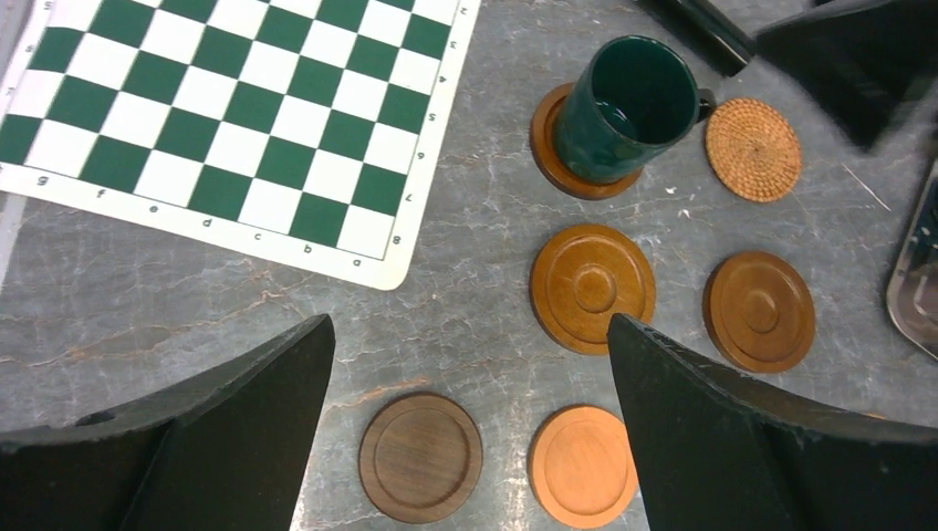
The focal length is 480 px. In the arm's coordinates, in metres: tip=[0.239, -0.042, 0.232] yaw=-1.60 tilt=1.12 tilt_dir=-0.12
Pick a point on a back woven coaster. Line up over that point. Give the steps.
Back woven coaster: pixel (753, 146)
Spot straight below the gripper: (415, 358)
Offset right in the image ≈ 0.322 m
Offset up in the image ≈ 0.204 m
Image right, in the arm's axes = (cos(yaw), sin(yaw)) = (cos(-1.60), sin(-1.60)) = (-0.029, -1.000)
Image up, in the arm's axes = (-sin(yaw), cos(yaw)) = (1.000, -0.029)
Move = offset right × image right + offset up × image up = 0.322 × (-0.029, -1.000) + 0.204 × (1.000, -0.029) = (0.195, -0.328) m
Target = tip + move = (0.239, -0.042) + (0.195, -0.328) = (0.434, -0.370) m
Distance to move = √(0.195² + (-0.328)²) = 0.382 m
Lined up already (within 0.02 m)? 0.382 ≥ 0.02, so no
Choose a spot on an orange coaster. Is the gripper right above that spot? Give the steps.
Orange coaster: pixel (591, 273)
Spot straight below the gripper: (415, 358)
Offset right in the image ≈ 0.143 m
Offset up in the image ≈ 0.070 m
Image right, in the arm's axes = (cos(yaw), sin(yaw)) = (cos(-1.60), sin(-1.60)) = (-0.029, -1.000)
Image up, in the arm's axes = (-sin(yaw), cos(yaw)) = (1.000, -0.029)
Move = offset right × image right + offset up × image up = 0.143 × (-0.029, -1.000) + 0.070 × (1.000, -0.029) = (0.066, -0.145) m
Target = tip + move = (0.239, -0.042) + (0.066, -0.145) = (0.305, -0.187) m
Distance to move = √(0.066² + (-0.145)²) = 0.159 m
Lined up (within 0.02 m)? 0.159 ≥ 0.02, so no
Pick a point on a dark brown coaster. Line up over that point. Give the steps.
Dark brown coaster: pixel (421, 443)
Spot straight below the gripper: (415, 358)
Offset right in the image ≈ 0.007 m
Offset up in the image ≈ -0.060 m
Image right, in the arm's axes = (cos(yaw), sin(yaw)) = (cos(-1.60), sin(-1.60)) = (-0.029, -1.000)
Image up, in the arm's axes = (-sin(yaw), cos(yaw)) = (1.000, -0.029)
Move = offset right × image right + offset up × image up = 0.007 × (-0.029, -1.000) + (-0.060) × (1.000, -0.029) = (-0.060, -0.005) m
Target = tip + move = (0.239, -0.042) + (-0.060, -0.005) = (0.179, -0.047) m
Distance to move = √((-0.060)² + (-0.005)²) = 0.060 m
Lined up already (within 0.02 m)? 0.060 ≥ 0.02, so no
